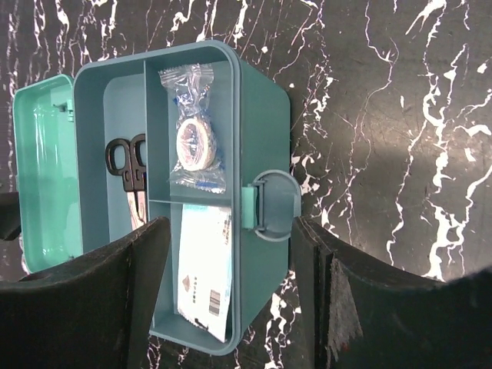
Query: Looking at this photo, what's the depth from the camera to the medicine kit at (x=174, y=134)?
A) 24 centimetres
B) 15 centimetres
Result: A) 24 centimetres
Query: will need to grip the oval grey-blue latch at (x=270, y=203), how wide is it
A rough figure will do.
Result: 4 centimetres.
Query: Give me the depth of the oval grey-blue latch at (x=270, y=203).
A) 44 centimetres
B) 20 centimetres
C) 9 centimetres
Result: B) 20 centimetres
